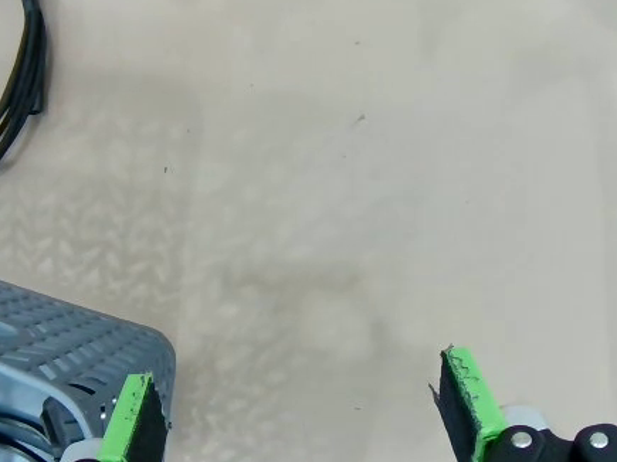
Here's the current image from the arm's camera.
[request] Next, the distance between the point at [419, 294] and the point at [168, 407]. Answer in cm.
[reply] Around 16 cm.
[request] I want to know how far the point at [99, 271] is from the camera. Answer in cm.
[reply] That's 29 cm.
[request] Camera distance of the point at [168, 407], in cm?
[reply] That's 29 cm.
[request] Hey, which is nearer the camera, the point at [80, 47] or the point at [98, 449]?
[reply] That would be the point at [98, 449].
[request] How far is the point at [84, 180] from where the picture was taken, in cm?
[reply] I'd say 29 cm.
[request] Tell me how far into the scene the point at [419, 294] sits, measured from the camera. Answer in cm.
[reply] 28 cm or so.
